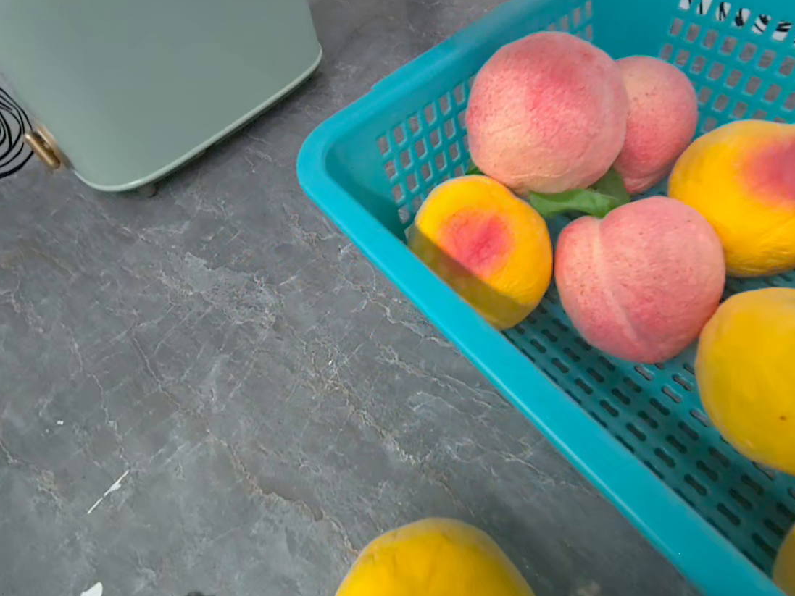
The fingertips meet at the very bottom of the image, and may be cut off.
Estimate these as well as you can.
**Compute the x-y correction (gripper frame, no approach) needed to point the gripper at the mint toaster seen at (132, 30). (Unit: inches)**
6.8 inches to the left and 3.5 inches up.

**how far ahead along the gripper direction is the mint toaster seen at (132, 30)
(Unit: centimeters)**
29.5 centimeters.

